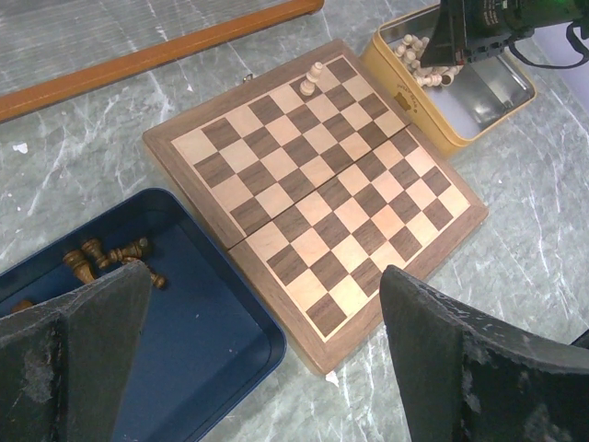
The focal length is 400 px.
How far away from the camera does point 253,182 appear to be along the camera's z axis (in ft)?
1.31

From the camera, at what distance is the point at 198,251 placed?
378mm

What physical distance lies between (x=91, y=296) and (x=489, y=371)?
9.4 cm

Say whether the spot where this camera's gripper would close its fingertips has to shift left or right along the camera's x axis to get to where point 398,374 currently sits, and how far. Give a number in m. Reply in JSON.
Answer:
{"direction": "right", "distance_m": 0.045}

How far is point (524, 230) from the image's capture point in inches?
20.75

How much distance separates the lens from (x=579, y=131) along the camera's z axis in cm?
64.0

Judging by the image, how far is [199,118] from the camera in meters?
0.41

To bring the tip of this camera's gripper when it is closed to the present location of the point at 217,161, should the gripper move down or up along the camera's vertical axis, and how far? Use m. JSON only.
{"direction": "up", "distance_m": 0.078}

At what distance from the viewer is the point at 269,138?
1.394 feet

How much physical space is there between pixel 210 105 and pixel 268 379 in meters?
0.28

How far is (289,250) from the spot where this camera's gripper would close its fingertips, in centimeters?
23.8

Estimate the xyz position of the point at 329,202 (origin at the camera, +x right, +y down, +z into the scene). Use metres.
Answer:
(0.036, -0.020, 0.420)

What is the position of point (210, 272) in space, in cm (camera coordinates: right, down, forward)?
(-8.0, 4.9, 37.6)

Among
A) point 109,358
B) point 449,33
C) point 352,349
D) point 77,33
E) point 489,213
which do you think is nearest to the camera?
point 109,358

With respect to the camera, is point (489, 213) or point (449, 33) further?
point (489, 213)

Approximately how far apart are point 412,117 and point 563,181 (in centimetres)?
26.8

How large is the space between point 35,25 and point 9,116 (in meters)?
0.12

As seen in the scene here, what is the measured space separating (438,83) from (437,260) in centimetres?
26.2

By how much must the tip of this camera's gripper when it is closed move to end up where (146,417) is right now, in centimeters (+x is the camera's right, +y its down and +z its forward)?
(-11.0, 14.4, 17.1)

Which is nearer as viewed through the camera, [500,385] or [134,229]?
[500,385]

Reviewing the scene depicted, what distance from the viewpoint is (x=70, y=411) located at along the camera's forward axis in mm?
91

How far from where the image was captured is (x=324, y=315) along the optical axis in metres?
0.38

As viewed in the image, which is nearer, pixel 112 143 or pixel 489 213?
pixel 112 143

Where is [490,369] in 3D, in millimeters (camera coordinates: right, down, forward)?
(35, 27, 73)

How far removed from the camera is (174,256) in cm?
37.1

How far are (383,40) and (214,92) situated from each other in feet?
0.70

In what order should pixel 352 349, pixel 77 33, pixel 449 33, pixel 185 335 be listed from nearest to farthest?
pixel 185 335, pixel 352 349, pixel 77 33, pixel 449 33
